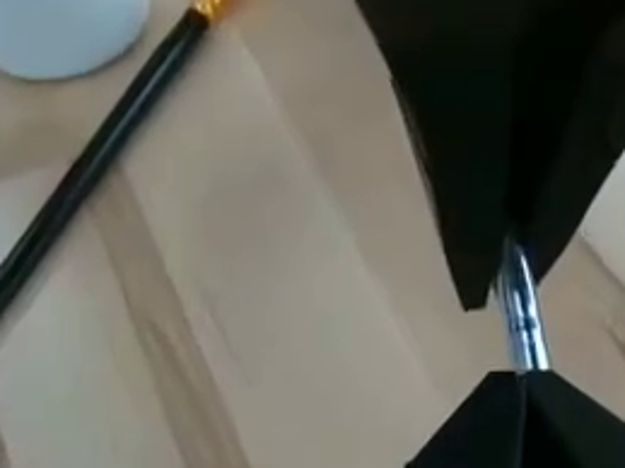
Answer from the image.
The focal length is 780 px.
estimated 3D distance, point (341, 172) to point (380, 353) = 0.053 m
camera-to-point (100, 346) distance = 0.190 m
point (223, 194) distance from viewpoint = 0.211 m
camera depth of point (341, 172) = 0.212 m
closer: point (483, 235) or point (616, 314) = point (483, 235)
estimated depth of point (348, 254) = 0.198 m
